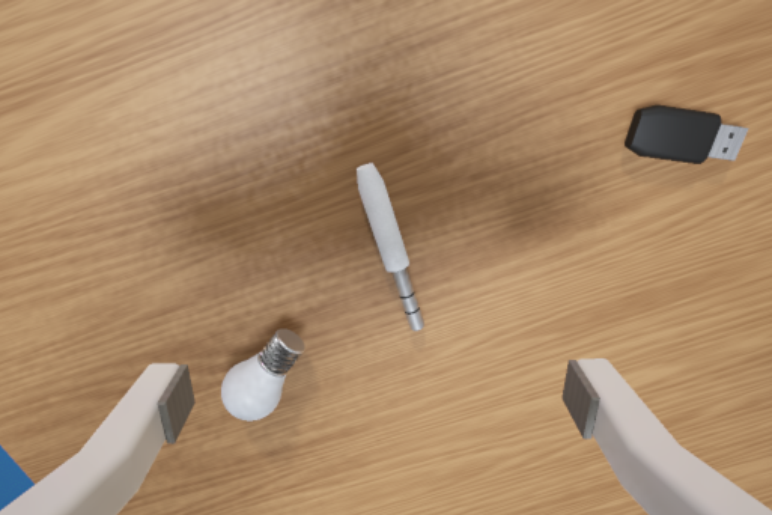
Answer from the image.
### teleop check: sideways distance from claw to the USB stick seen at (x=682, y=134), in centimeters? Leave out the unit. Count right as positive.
11.0

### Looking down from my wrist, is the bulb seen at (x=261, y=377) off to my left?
yes

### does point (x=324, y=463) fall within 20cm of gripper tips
yes

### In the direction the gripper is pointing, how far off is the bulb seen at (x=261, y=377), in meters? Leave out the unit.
0.055

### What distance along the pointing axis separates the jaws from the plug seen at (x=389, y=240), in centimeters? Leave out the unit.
6.9

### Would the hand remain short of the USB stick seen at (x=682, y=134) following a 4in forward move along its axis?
no

